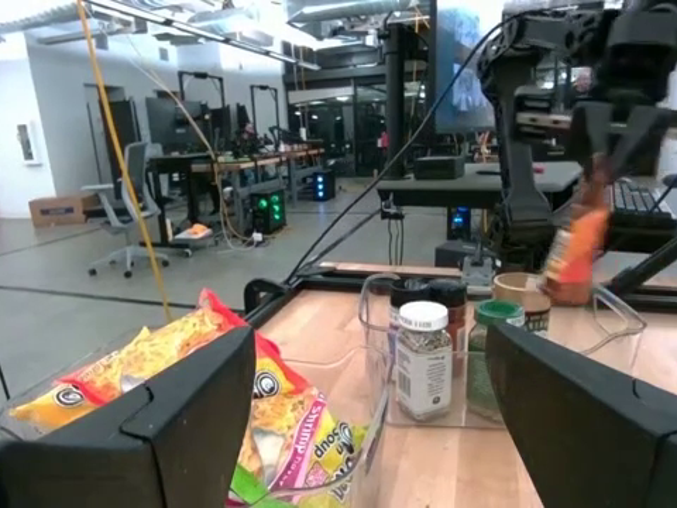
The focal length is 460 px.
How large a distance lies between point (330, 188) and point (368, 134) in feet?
2.57

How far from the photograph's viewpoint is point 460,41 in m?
1.09

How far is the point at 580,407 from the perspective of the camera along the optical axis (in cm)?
7.4

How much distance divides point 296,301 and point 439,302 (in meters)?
0.38

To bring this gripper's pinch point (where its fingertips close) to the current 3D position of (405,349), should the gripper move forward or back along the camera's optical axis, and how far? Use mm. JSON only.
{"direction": "forward", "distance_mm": 300}

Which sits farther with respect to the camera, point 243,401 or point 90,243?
point 90,243

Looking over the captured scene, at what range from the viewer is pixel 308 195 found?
570.1 cm

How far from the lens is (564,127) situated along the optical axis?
1.418 feet

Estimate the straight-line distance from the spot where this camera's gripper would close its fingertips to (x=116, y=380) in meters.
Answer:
0.25

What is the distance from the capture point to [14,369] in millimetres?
2212

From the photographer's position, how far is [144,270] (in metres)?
3.72

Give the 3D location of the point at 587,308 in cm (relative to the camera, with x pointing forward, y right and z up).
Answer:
(68.6, 37.0, -8.1)

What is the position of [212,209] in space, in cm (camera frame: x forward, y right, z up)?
(448.1, -124.9, 43.7)

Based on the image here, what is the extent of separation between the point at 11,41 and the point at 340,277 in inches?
235.20

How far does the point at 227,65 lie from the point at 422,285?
5.77 meters

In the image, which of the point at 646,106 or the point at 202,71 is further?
the point at 202,71

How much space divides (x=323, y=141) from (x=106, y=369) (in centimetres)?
546.2

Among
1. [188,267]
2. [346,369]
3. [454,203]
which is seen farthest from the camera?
[188,267]

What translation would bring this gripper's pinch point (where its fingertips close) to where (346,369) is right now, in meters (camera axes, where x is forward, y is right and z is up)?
(0.436, 0.002, -0.117)

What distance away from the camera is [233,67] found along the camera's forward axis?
5549 mm

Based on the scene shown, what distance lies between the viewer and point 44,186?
5.35m

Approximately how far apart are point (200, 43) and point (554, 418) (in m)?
6.20

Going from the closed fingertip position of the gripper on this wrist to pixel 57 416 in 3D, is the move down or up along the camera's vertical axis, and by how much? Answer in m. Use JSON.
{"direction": "down", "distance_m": 0.083}

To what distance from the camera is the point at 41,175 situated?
17.442ft

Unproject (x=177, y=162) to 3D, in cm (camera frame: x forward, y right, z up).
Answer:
(388.5, -138.9, 78.0)

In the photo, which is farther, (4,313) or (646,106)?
(4,313)

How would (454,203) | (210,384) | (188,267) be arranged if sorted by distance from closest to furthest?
(210,384)
(454,203)
(188,267)
